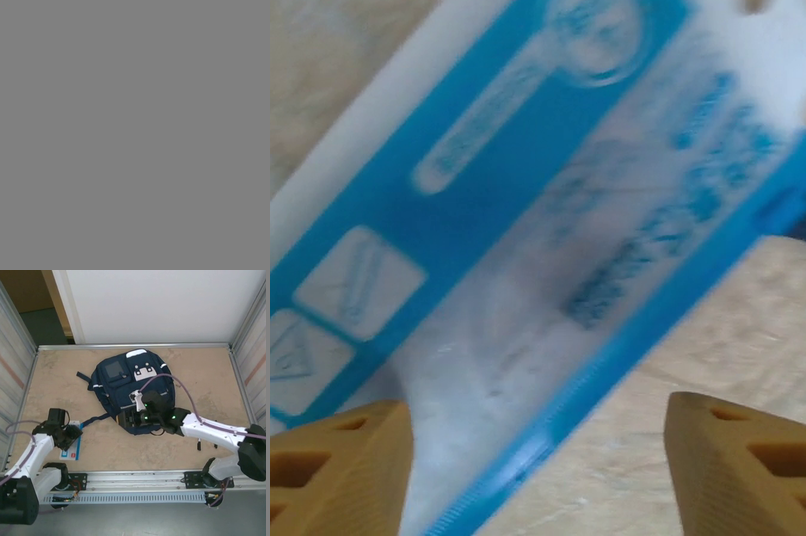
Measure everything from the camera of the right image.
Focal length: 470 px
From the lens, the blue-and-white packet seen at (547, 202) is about 0.095 meters away.
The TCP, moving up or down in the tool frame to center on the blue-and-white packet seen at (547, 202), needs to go 0.038 meters up.
